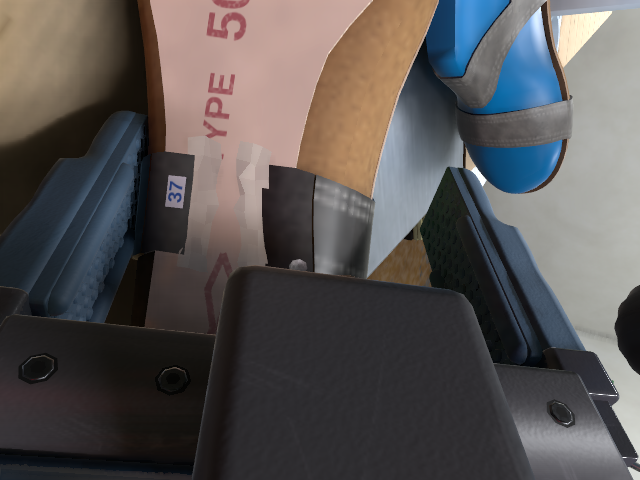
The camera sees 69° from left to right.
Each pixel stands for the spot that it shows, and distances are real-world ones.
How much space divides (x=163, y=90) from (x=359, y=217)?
0.064m

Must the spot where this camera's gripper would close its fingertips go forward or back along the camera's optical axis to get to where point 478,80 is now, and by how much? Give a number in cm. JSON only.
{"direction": "forward", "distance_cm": 16.9}

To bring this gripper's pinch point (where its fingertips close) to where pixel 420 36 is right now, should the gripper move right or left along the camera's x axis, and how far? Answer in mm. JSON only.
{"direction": "right", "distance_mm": 37}

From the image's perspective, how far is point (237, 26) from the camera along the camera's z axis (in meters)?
0.126

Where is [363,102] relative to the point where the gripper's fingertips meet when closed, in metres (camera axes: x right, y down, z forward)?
(0.019, -0.017, -0.028)

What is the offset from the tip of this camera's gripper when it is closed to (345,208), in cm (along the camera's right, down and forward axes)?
(1.4, 1.2, -2.8)

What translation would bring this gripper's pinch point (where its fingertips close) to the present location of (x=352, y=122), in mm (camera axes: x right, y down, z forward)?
(16, -11, -29)

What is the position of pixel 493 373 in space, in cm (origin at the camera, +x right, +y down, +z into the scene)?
(1.9, 1.5, 5.1)

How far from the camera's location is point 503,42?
0.318 metres

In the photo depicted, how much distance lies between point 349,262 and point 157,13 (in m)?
0.086

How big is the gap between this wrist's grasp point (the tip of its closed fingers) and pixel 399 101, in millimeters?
198

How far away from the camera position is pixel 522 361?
0.330 ft

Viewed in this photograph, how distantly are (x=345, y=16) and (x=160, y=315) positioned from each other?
9.4 centimetres

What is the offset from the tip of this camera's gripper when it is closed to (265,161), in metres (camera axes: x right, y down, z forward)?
(-0.007, 0.000, -0.032)

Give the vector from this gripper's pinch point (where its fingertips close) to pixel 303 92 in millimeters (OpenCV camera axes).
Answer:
(3, -18, -33)

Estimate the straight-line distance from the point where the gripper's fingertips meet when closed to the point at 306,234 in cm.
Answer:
3.9

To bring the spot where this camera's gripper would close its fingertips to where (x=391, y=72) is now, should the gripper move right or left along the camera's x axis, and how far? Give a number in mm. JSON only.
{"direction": "right", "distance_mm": 28}

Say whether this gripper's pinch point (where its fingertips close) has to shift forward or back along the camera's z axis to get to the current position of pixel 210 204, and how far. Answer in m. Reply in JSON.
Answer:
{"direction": "back", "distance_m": 0.031}

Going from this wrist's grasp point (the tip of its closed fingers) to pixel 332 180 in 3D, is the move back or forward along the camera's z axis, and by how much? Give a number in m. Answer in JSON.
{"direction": "back", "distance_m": 0.030}

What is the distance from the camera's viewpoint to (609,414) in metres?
0.091
